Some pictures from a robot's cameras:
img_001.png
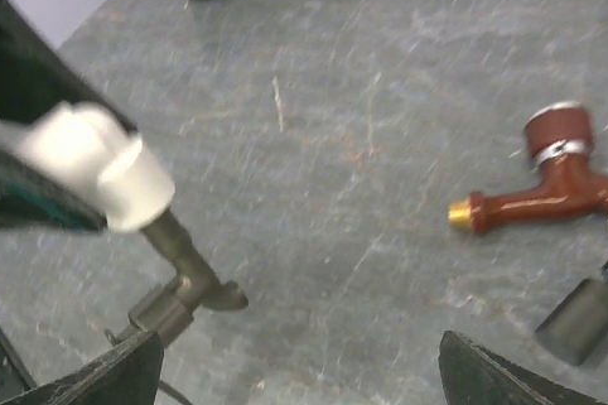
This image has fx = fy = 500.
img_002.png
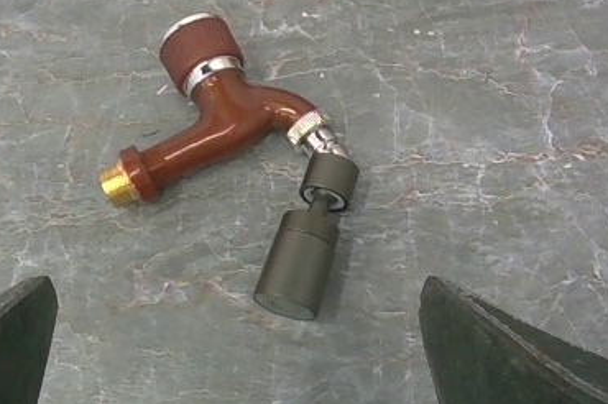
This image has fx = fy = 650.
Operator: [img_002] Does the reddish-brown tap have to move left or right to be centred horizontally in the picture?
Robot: Right
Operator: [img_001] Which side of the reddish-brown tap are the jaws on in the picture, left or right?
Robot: Left
